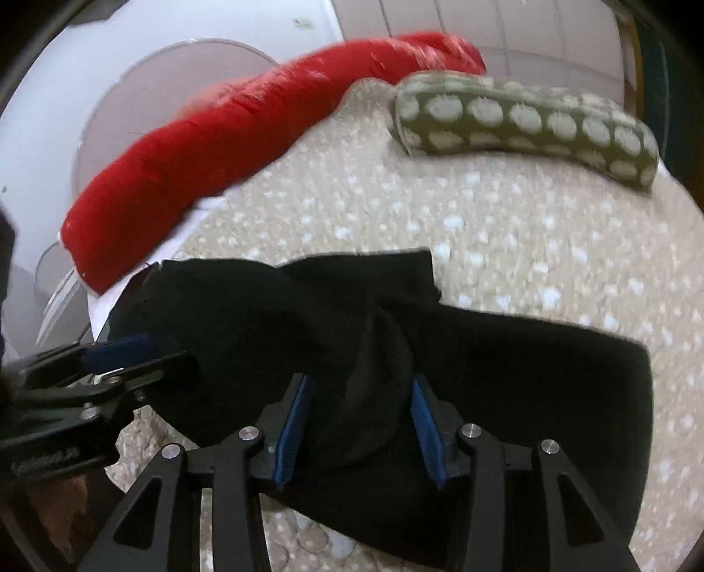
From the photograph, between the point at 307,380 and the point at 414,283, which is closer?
the point at 307,380

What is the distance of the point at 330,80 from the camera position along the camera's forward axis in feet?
1.262

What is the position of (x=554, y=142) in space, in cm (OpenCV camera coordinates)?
(24.5, -20.8, 21.4)

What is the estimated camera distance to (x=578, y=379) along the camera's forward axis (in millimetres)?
95

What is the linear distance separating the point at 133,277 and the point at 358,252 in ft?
1.154

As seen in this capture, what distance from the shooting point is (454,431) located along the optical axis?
75mm

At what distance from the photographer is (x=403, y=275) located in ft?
0.495

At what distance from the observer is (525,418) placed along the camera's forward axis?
9.7 cm

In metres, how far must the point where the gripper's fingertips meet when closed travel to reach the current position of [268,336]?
0.059

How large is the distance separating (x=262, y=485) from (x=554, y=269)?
20.5 cm

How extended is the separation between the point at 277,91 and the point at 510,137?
39.5cm

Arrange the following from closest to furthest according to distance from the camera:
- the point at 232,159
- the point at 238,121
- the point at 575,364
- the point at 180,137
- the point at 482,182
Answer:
1. the point at 575,364
2. the point at 482,182
3. the point at 180,137
4. the point at 238,121
5. the point at 232,159

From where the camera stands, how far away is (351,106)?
0.433 metres

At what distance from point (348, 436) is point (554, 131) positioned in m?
0.371

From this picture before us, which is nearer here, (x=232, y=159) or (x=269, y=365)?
(x=269, y=365)

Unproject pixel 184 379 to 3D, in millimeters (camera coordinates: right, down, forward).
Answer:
(-83, 33, 111)

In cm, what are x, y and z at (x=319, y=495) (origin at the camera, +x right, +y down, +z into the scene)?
(-1.5, 7.8, 9.6)

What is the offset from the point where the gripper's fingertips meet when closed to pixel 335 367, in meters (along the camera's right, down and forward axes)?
(-0.010, -0.009, 0.003)

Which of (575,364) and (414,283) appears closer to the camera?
(575,364)

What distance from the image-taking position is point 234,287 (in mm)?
178

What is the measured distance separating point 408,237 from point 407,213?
0.037 m

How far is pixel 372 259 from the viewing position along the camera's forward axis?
0.164 m

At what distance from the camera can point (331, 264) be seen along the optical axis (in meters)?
0.169

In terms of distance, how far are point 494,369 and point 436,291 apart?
0.054 metres

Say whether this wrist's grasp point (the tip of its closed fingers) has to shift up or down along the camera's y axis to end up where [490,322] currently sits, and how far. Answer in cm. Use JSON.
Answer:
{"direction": "up", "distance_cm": 3.2}

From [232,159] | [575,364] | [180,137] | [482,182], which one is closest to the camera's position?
[575,364]

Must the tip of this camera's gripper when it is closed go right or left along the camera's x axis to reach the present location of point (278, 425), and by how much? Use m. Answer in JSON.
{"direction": "left", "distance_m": 0.026}
